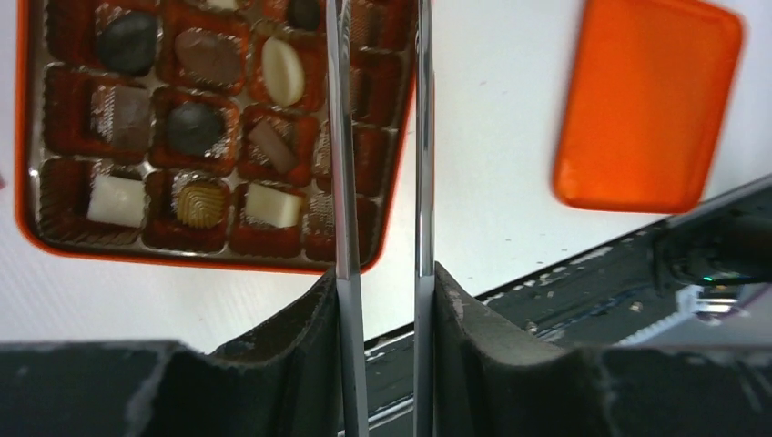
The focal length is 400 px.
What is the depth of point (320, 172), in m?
0.25
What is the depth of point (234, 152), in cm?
23.0
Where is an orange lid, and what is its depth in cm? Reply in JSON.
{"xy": [657, 50], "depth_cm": 34.5}
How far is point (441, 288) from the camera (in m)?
0.11
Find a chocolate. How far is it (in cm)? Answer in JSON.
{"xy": [126, 36], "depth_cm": 19.5}
